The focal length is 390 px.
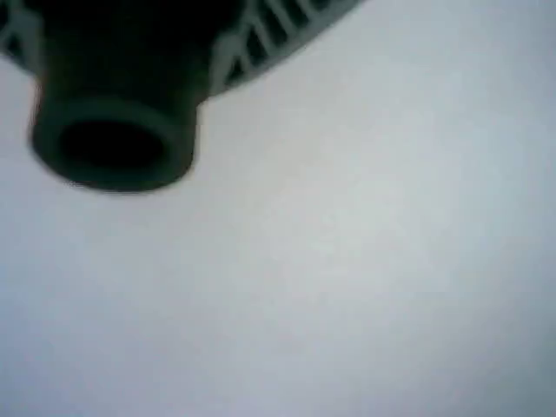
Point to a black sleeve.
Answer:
(114, 143)

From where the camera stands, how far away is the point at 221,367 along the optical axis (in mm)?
230
